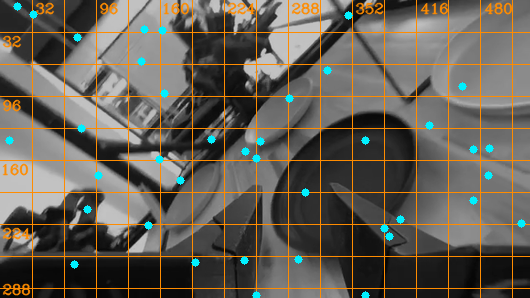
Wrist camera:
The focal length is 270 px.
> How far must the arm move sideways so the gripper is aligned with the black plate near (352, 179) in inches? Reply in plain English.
My estimate is 3.5 inches right.
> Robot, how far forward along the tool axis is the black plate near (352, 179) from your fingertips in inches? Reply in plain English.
7.8 inches or so.
